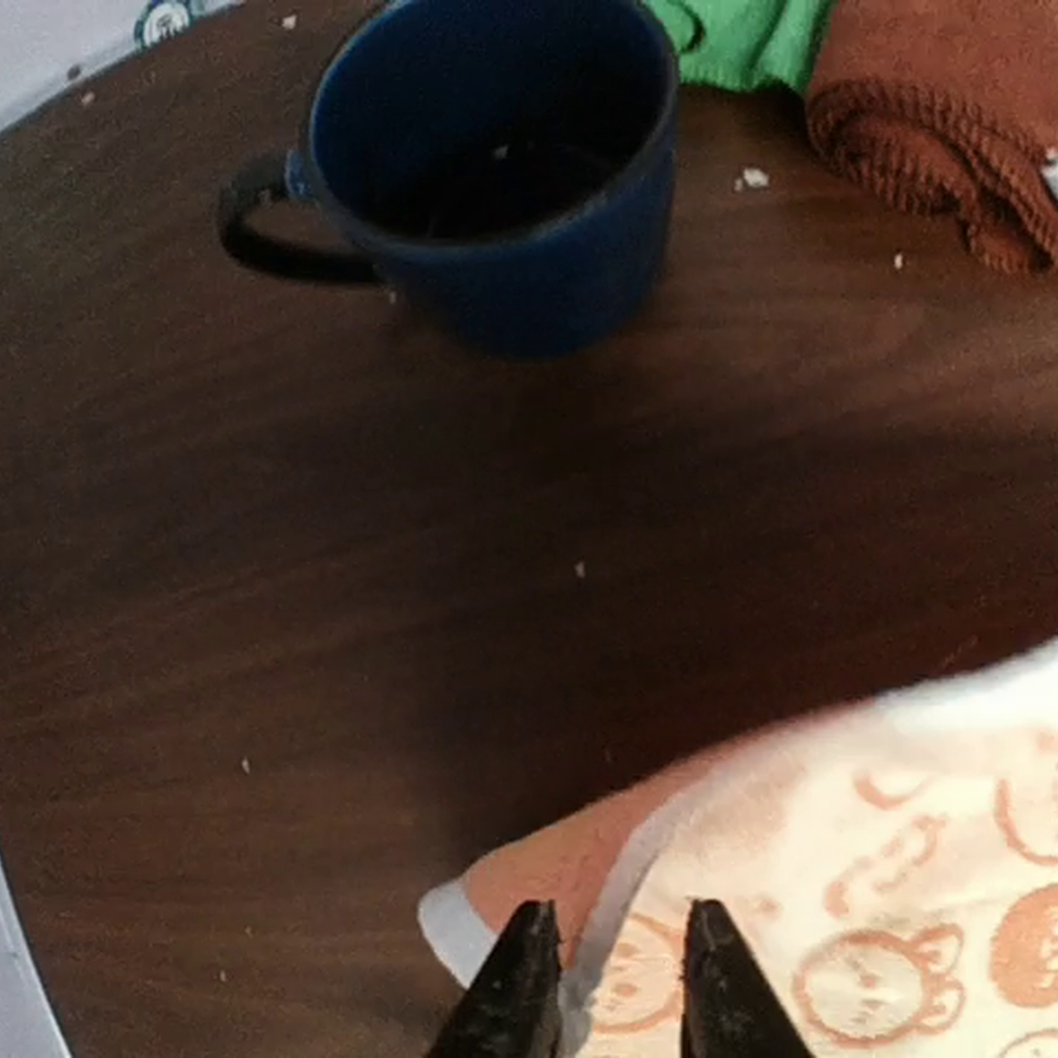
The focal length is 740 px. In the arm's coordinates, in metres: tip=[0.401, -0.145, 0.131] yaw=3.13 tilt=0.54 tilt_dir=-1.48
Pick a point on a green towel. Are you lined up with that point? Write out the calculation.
Green towel: at (741, 45)
Going straight down, the gripper lands at: (644, 778)
Gap right in the picture ≈ 0.035 m
Gap up in the picture ≈ 0.235 m
Picture right, in the arm's axes = (cos(yaw), sin(yaw)) = (cos(3.13), sin(3.13)) = (-1.000, 0.012)
Picture up, in the arm's axes = (-sin(yaw), cos(yaw)) = (-0.012, -1.000)
Move = gap right × picture right + gap up × picture up = 0.035 × (-1.000, 0.012) + 0.235 × (-0.012, -1.000) = (-0.038, -0.235) m
Target = tip + move = (0.401, -0.145) + (-0.038, -0.235) = (0.363, -0.380) m
Length of the move = √((-0.038)² + (-0.235)²) = 0.238 m
Lined up (within 0.02 m)? 0.238 ≥ 0.02, so no
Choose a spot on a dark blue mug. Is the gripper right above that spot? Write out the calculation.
Dark blue mug: at (488, 142)
Going straight down, the gripper lands at: (644, 778)
Gap right in the picture ≈ -0.045 m
Gap up in the picture ≈ 0.188 m
Picture right, in the arm's axes = (cos(yaw), sin(yaw)) = (cos(3.13), sin(3.13)) = (-1.000, 0.012)
Picture up, in the arm's axes = (-sin(yaw), cos(yaw)) = (-0.012, -1.000)
Move = gap right × picture right + gap up × picture up = -0.045 × (-1.000, 0.012) + 0.188 × (-0.012, -1.000) = (0.043, -0.189) m
Target = tip + move = (0.401, -0.145) + (0.043, -0.189) = (0.444, -0.334) m
Length of the move = √(0.043² + (-0.189)²) = 0.194 m
Lined up (within 0.02 m)? 0.194 ≥ 0.02, so no
